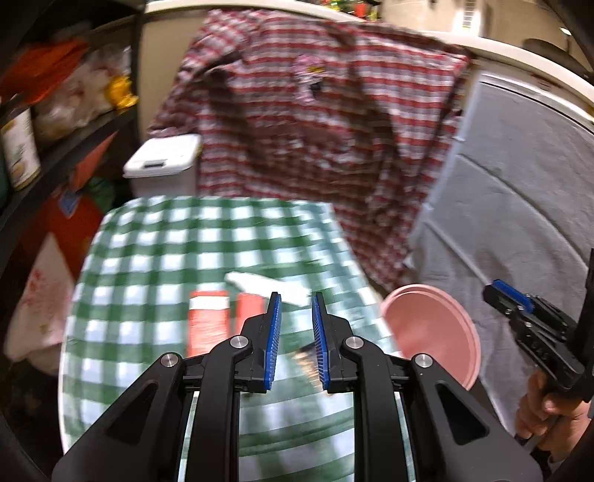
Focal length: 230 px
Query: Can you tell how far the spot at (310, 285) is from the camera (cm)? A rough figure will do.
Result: 33cm
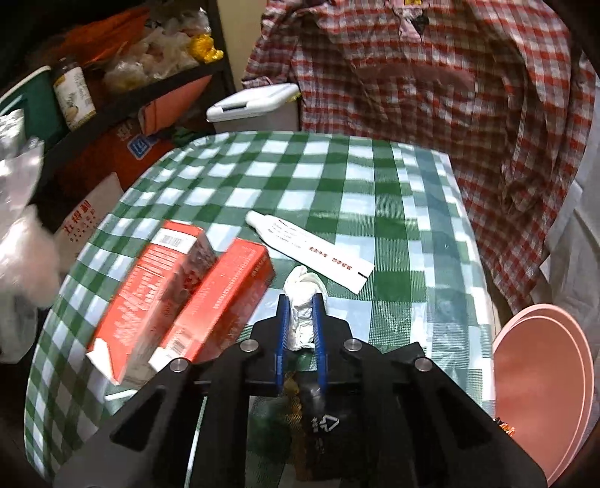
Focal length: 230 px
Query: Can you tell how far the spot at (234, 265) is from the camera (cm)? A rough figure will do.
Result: 14cm
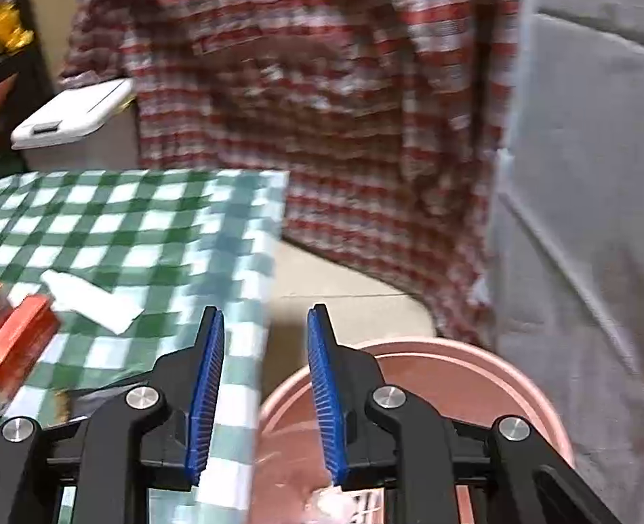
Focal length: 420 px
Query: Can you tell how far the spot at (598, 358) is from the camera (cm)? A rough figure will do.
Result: 26cm
